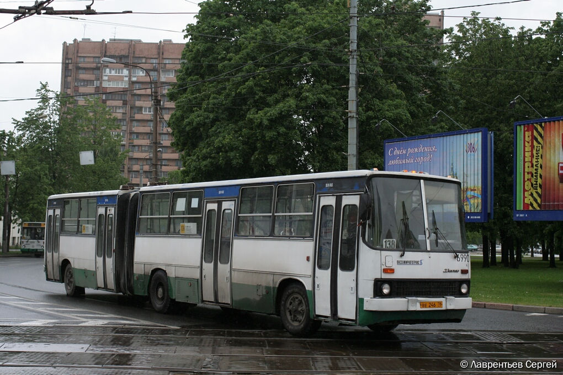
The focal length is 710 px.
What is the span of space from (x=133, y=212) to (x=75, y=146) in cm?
5261

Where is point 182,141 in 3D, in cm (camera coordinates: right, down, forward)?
(-500, -234, 3600)

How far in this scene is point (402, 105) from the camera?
33.2m

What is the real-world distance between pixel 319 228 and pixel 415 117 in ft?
81.5

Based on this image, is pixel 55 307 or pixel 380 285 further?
pixel 55 307

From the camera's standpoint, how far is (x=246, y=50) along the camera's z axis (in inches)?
1299

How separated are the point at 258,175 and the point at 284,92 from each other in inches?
163

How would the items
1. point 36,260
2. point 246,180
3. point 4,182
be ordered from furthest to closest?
point 4,182
point 36,260
point 246,180

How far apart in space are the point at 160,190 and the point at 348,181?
6399 mm

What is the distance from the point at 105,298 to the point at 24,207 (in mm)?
44563

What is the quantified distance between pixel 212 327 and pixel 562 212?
13.1 m

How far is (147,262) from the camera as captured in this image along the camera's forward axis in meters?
16.8

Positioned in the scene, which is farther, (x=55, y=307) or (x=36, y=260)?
(x=36, y=260)

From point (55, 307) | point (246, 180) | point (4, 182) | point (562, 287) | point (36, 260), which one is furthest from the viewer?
point (4, 182)

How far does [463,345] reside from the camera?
11328mm

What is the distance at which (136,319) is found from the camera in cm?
1480

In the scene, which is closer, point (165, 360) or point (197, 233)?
point (165, 360)

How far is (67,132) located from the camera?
67562mm

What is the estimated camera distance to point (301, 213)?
12.6m

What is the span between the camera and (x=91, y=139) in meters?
74.2

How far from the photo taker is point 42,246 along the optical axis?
186ft

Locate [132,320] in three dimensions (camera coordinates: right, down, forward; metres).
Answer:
(-3.07, 2.74, 14.65)

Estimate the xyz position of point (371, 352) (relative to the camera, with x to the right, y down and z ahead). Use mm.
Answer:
(1356, 2484, 10656)
